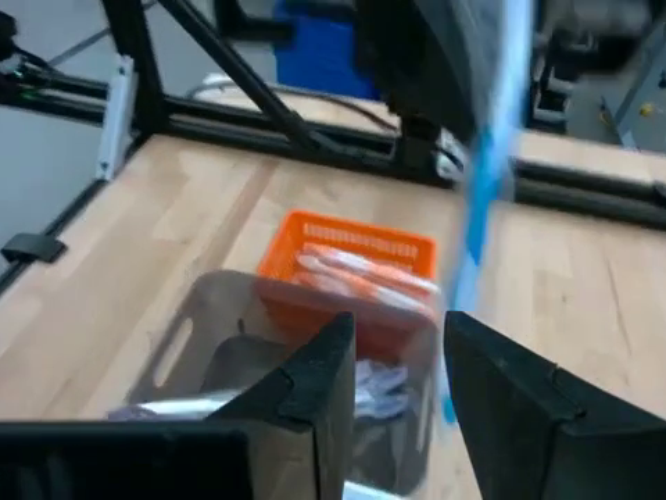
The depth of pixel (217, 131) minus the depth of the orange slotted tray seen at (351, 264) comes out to 190 mm.
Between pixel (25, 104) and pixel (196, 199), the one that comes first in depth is pixel (196, 199).
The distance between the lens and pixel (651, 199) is 564 mm.
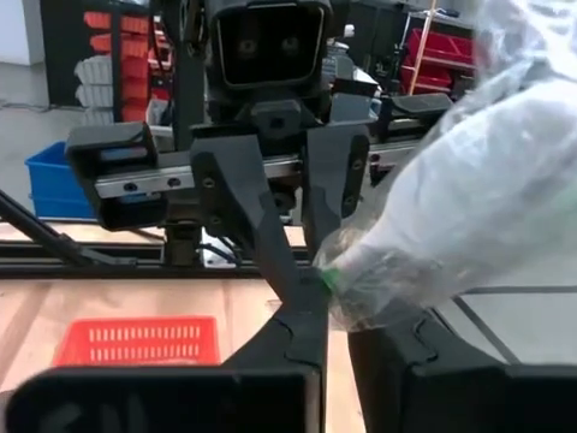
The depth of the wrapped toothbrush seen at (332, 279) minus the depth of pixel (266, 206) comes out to -69 mm.
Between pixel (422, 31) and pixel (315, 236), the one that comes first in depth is pixel (315, 236).
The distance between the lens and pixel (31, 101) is 3988 mm.
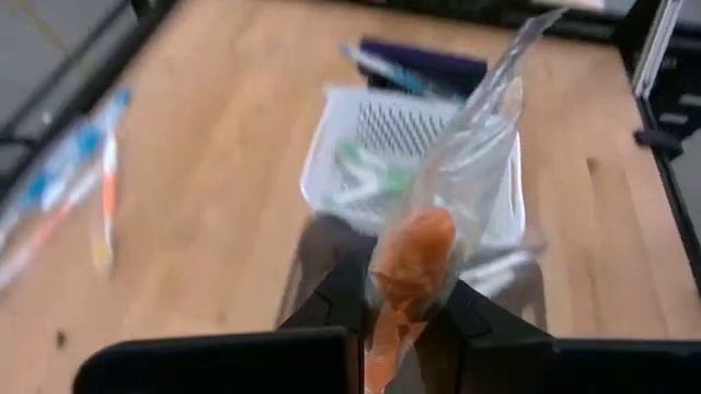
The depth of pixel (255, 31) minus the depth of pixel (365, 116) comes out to 152 mm.
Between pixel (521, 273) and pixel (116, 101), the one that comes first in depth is pixel (521, 273).
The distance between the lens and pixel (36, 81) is 1577 mm.
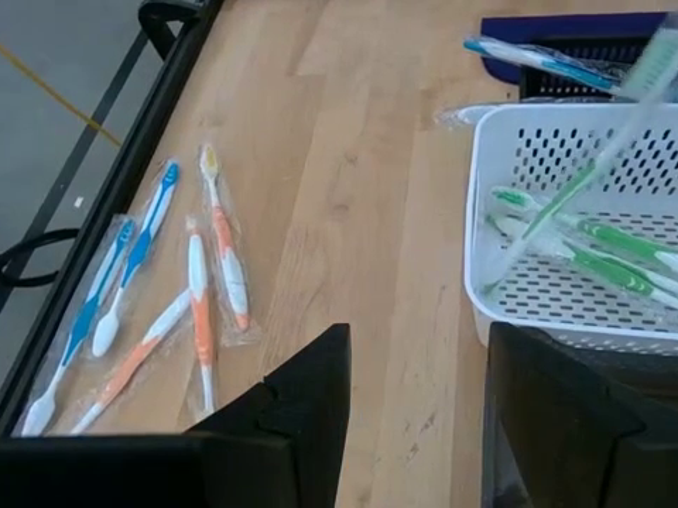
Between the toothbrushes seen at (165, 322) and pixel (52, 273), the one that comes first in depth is the toothbrushes seen at (165, 322).
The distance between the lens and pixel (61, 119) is 1919 mm.
